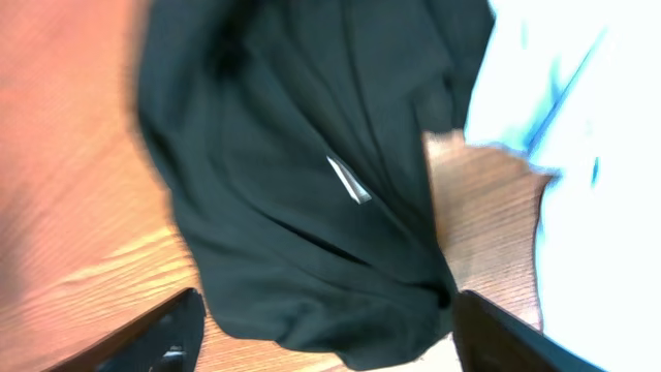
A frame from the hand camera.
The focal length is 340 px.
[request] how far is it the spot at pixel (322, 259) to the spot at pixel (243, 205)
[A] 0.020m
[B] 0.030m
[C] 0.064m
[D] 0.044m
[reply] C
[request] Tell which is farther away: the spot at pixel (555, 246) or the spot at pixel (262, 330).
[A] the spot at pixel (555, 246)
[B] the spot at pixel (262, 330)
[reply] B
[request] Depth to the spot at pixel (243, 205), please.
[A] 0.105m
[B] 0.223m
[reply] B
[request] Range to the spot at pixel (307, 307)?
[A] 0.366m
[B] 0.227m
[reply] B
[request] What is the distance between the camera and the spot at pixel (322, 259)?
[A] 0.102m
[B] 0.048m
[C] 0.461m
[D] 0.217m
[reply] D
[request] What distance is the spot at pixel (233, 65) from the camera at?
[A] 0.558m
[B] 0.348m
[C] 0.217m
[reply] C
